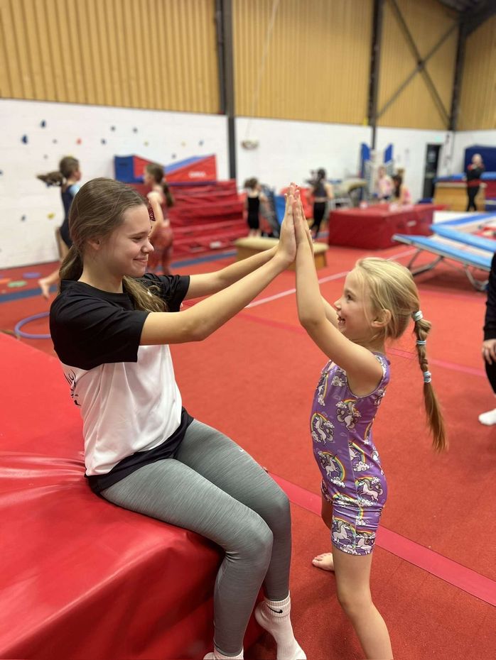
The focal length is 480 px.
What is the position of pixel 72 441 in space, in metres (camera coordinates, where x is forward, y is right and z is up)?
(1.84, -0.67, -0.43)

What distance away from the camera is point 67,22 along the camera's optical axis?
7.38m

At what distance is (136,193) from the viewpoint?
4.50 feet

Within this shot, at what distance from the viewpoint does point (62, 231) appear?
4.67 m

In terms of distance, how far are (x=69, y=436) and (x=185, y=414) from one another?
52cm

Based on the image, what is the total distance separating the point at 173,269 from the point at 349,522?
20.9 ft

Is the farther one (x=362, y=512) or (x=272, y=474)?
(x=272, y=474)

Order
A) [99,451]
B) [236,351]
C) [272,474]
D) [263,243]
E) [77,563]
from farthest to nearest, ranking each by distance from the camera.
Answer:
[263,243], [236,351], [272,474], [99,451], [77,563]

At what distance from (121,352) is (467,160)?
18812 millimetres

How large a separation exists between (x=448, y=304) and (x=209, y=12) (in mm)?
7610

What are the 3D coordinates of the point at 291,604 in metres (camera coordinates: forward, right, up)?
(1.74, 0.16, -1.00)

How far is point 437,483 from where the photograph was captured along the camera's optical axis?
239 cm

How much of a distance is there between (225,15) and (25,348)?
9172 mm

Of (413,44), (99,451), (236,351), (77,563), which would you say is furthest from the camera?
(413,44)

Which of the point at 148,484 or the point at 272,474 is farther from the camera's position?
the point at 272,474

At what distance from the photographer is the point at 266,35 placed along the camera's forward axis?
10.4 metres

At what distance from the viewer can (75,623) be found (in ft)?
3.61

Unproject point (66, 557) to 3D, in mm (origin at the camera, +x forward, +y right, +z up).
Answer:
(1218, -461, -578)

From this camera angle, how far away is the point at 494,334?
2580 millimetres

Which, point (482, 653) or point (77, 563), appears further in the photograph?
point (482, 653)

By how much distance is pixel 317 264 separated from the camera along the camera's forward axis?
7133 millimetres

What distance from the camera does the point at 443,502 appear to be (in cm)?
225

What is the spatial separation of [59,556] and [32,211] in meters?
7.44
